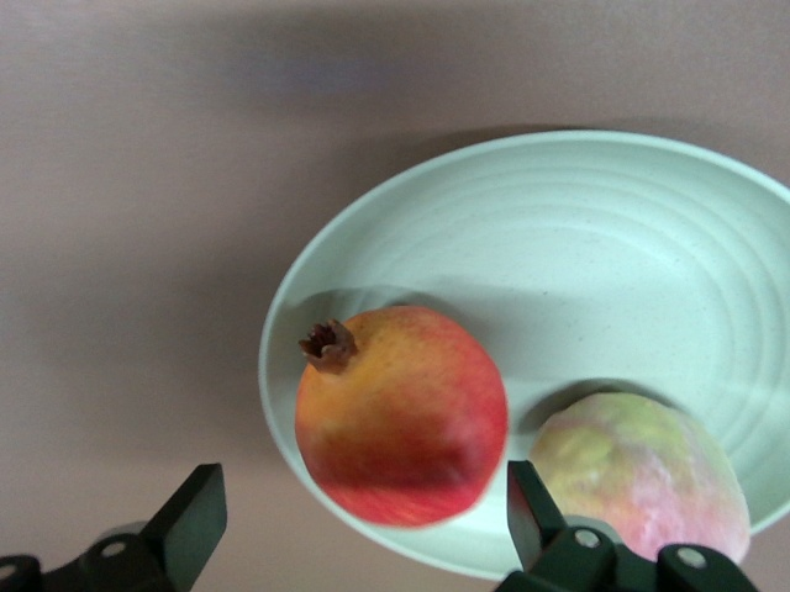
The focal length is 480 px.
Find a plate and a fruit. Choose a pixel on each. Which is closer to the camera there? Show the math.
Plate: at (556, 236), depth ≈ 17.0 cm
Fruit: at (403, 415), depth ≈ 13.9 cm
Compare the depths: 13.9 < 17.0
Closer to the camera: fruit
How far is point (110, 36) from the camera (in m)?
0.157
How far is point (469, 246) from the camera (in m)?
0.176
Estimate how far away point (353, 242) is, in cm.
17.2
